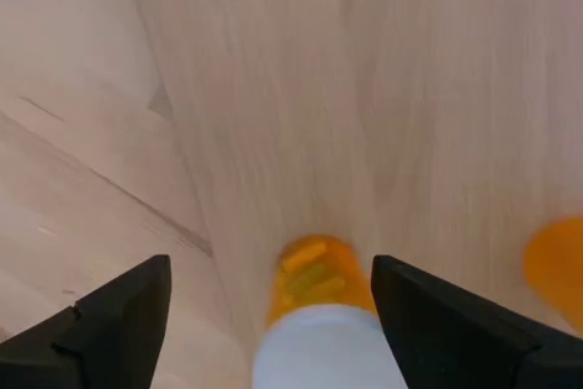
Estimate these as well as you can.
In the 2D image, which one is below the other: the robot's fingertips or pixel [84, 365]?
pixel [84, 365]

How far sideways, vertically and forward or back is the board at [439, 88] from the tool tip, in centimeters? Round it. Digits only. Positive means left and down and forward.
[-6, -4, 5]

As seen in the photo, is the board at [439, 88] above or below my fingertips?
above

